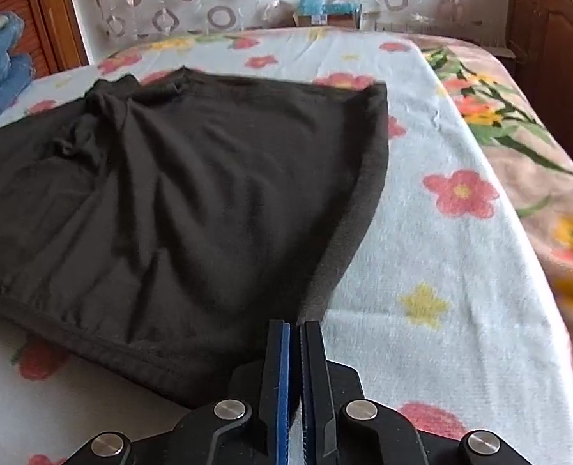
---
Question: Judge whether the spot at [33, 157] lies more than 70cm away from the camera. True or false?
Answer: false

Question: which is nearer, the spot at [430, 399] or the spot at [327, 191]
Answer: That would be the spot at [430, 399].

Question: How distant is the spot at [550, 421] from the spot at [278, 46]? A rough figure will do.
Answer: Best guess: 46cm.

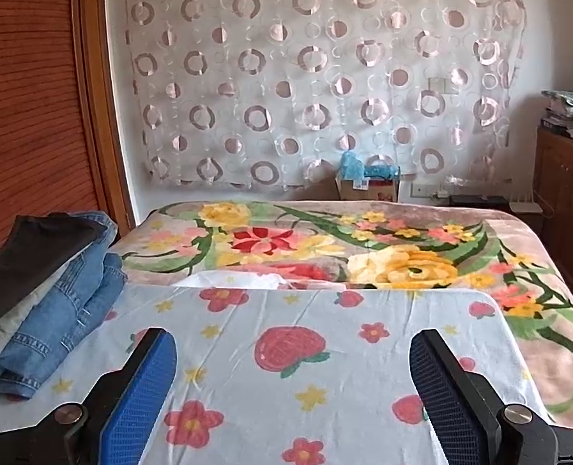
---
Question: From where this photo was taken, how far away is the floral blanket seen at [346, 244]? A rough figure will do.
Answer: That's 122cm.

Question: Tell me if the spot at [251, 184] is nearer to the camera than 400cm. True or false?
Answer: true

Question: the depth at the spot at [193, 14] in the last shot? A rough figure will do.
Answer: Roughly 192cm from the viewpoint.

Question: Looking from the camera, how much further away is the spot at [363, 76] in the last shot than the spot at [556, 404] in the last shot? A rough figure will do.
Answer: Just about 140cm.

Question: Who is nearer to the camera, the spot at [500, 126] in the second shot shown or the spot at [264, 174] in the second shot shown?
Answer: It's the spot at [500, 126] in the second shot shown.

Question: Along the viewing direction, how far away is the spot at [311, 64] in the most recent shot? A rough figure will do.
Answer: It's roughly 194cm from the lens.

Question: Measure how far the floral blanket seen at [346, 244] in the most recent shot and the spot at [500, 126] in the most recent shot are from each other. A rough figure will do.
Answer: roughly 127cm

